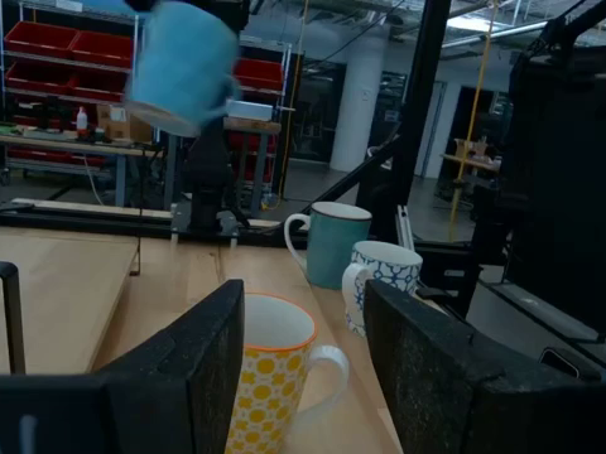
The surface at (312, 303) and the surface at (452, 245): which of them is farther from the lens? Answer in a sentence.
Between the surface at (312, 303) and the surface at (452, 245), the object deeper in the scene is the surface at (452, 245).

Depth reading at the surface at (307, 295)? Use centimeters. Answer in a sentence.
In this image, the depth of the surface at (307, 295) is roughly 60.8 cm.

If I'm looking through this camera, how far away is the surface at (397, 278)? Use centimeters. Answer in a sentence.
Looking through the camera, the surface at (397, 278) is about 47.9 cm away.

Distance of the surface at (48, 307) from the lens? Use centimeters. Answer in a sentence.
The depth of the surface at (48, 307) is 36.9 cm.

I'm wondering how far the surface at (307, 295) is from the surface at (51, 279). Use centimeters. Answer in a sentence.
The actual distance between the surface at (51, 279) and the surface at (307, 295) is close to 33.8 cm.

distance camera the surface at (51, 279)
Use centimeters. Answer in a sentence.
The distance between the lens and the surface at (51, 279) is 42.4 cm.

